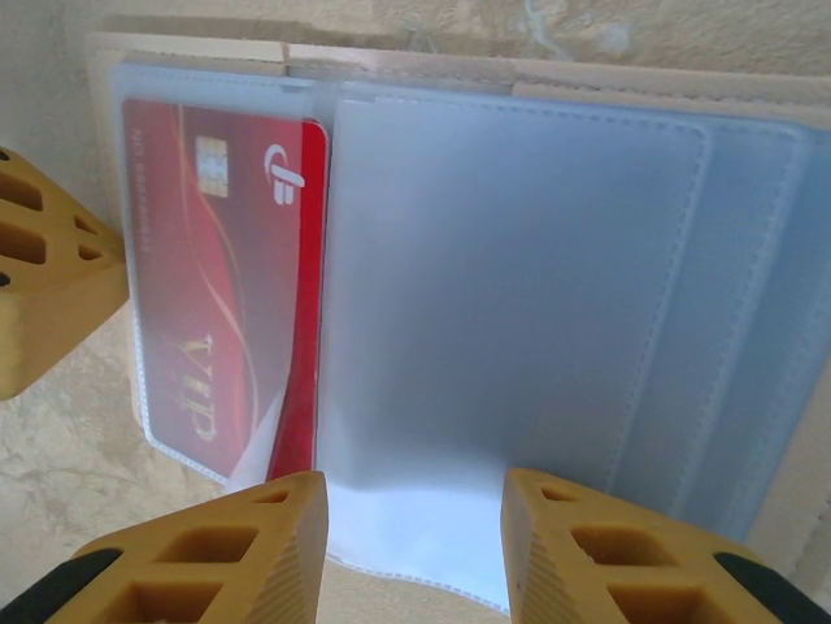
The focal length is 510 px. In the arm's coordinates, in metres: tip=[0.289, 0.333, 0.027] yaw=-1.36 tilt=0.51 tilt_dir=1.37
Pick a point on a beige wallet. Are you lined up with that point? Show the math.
Beige wallet: at (792, 529)
Where the gripper would land: (440, 464)
Offset right in the image ~ 0.059 m
Offset up in the image ~ 0.003 m
Image right, in the arm's axes = (cos(yaw), sin(yaw)) = (cos(-1.36), sin(-1.36)) = (0.209, -0.978)
Image up, in the arm's axes = (-sin(yaw), cos(yaw)) = (0.978, 0.209)
Move = offset right * image right + offset up * image up = 0.059 * (0.209, -0.978) + 0.003 * (0.978, 0.209) = (0.015, -0.057) m
New position = tip + move = (0.289, 0.333) + (0.015, -0.057) = (0.304, 0.276) m
Length of the move = sqrt(0.015**2 + (-0.057)**2) = 0.059 m
Lined up (within 0.02 m)? 0.059 >= 0.02, so no
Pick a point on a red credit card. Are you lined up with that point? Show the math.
Red credit card: at (226, 185)
Where the gripper would land: (440, 464)
Offset right in the image ~ -0.045 m
Offset up in the image ~ 0.054 m
Image right, in the arm's axes = (cos(yaw), sin(yaw)) = (cos(-1.36), sin(-1.36)) = (0.209, -0.978)
Image up, in the arm's axes = (-sin(yaw), cos(yaw)) = (0.978, 0.209)
Move = offset right * image right + offset up * image up = -0.045 * (0.209, -0.978) + 0.054 * (0.978, 0.209) = (0.043, 0.055) m
New position = tip + move = (0.289, 0.333) + (0.043, 0.055) = (0.332, 0.388) m
Length of the move = sqrt(0.043**2 + 0.055**2) = 0.070 m
Lined up (within 0.02 m)? 0.070 >= 0.02, so no
